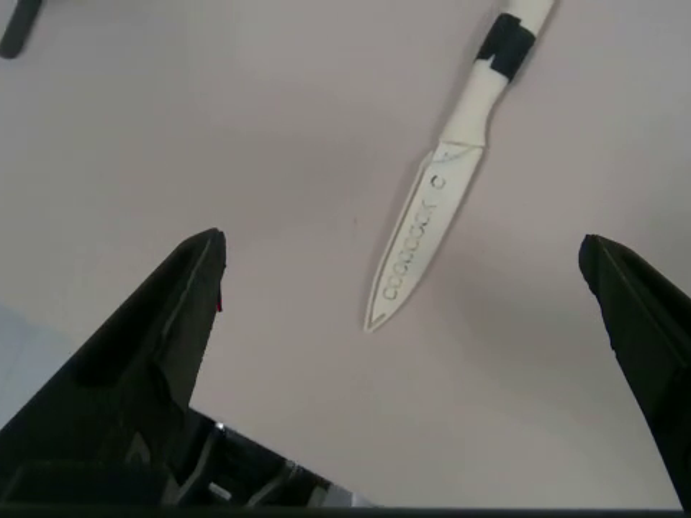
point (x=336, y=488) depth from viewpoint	10.3 in
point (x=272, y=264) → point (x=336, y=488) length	5.1 in
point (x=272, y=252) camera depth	10.8 in
